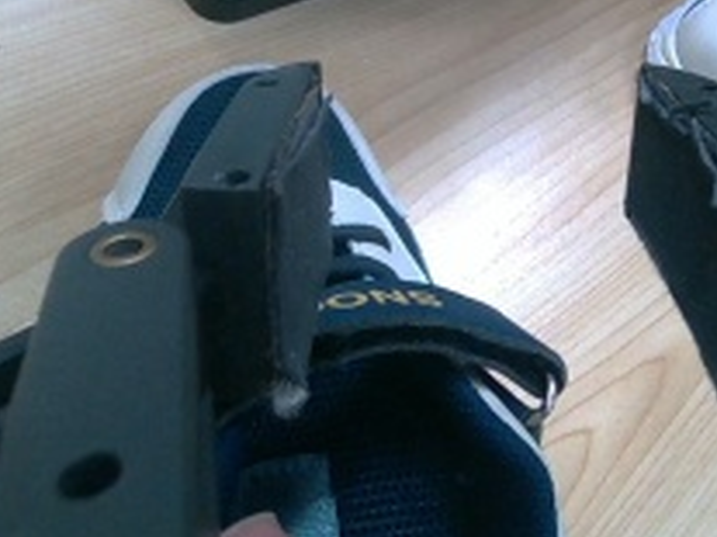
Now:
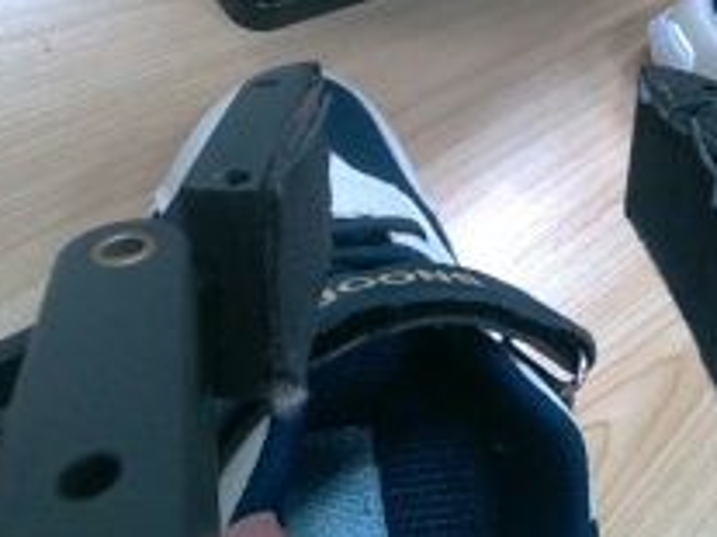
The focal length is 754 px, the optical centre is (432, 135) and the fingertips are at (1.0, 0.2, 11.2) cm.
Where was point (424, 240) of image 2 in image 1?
[387, 249]
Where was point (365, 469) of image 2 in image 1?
[320, 502]
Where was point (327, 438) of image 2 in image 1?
[279, 467]
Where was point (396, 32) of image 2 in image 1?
[367, 22]
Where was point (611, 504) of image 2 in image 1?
[591, 516]
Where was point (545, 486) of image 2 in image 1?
[509, 522]
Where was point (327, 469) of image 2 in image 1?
[281, 500]
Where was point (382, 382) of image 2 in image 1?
[341, 406]
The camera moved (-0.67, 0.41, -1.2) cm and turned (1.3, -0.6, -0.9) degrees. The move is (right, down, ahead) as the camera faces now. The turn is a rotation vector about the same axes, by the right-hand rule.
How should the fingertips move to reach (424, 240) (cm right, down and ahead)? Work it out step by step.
Match in image 1: (387, 249)
Lens distortion: small
Without the rotation = (387, 249) rotated by (-1.3, 0.6, 0.9) degrees = (393, 266)
Disparity in x = 393 - 424 = -31 px
Pixels from centre = 393 - 432 = -39 px
Depth = (focal length * move right - pixels from centre * move ahead) / disparity = (754 * (-0.67) - (-39) * (-1.2)) / (-31) = (-505.18 - 46.8) / (-31) = -551.98 / (-31) = 17.8 cm
Right of the camera = (x - centre x) * depth / focal length = (424 - 432) * 17.8 / 754 = -0.2 cm
Down from the camera = (y - centre y) * depth / focal length = (240 - 135) * 17.8 / 754 = 2.5 cm
Offset = (right, down, depth) - fingertips = (-0.2, 2.5, 17.8) - (1.0, 0.2, 11.2) = (-1.2, 2.3, 6.6) cm
Would closing now pinch that exact spot? no
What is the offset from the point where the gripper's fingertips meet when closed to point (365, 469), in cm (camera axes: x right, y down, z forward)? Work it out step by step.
Match in image 1: (320, 502)
Lens distortion: small
Without the rotation = (320, 502) rotated by (-1.3, 0.6, 0.9) degrees = (321, 521)
Disparity in y = 521 - 469 = 52 px
Pixels from centre = 521 - 135 = 386 px
Depth = (focal length * move down - pixels from centre * move ahead) / disparity = (754 * 0.41 - 386 * (-1.2)) / 52 = (309.14 - (-463.2)) / 52 = 772.34 / 52 = 14.9 cm
Right of the camera = (x - centre x) * depth / focal length = (365 - 432) * 14.9 / 754 = -1.3 cm
Down from the camera = (y - centre y) * depth / focal length = (469 - 135) * 14.9 / 754 = 6.6 cm
Offset = (right, down, depth) - fingertips = (-1.3, 6.6, 14.9) - (1.0, 0.2, 11.2) = (-2.3, 6.4, 3.7) cm
Would closing now pinch that exact spot? no
